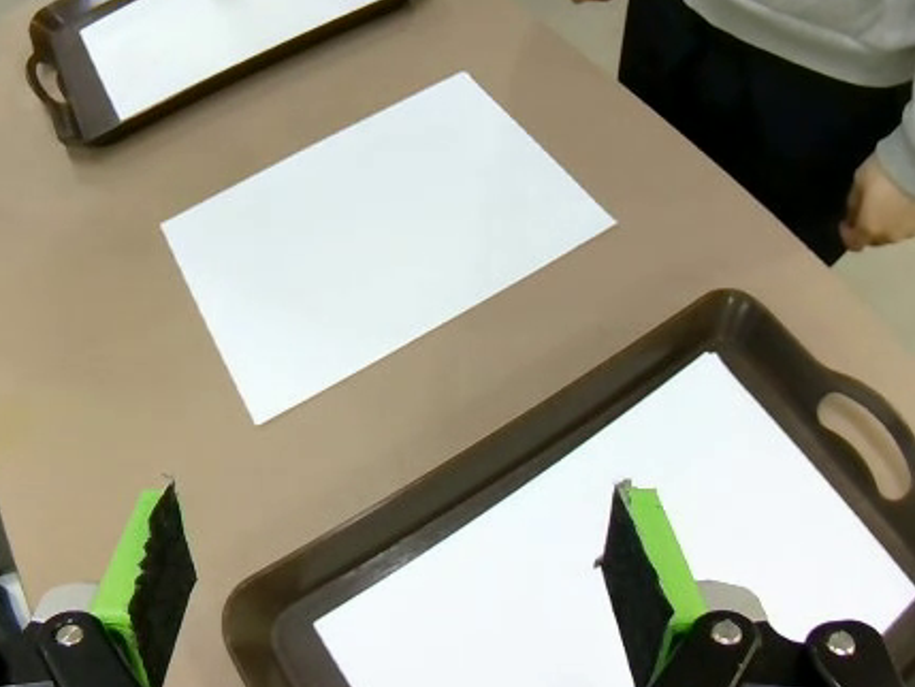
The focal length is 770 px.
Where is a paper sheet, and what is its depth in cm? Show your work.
Pixel: (416, 212)
Edges: (208, 325), (538, 147)
Size in the image = sqrt((538 - 208)^2 + (325 - 147)^2) = 375 px
True size ≈ 29.1 cm
Depth = focal length * true size / size in the image = 770 * 29.1 / 375 = 59.8 cm
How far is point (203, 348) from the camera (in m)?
0.540
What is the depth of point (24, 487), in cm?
49.4
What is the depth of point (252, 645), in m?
0.399
